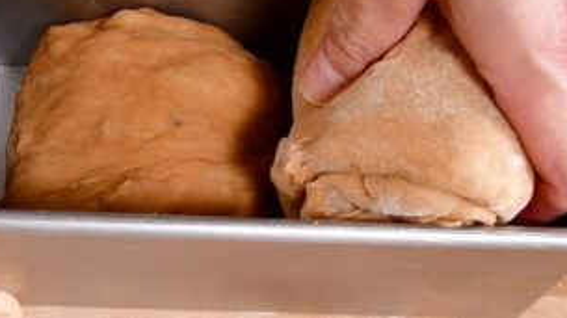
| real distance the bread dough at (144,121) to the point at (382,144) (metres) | 0.082 |
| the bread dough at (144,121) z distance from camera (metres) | 0.537 |
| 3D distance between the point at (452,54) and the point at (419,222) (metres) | 0.048 |
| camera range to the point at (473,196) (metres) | 0.488 |
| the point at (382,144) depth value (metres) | 0.495 |
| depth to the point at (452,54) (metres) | 0.501 |
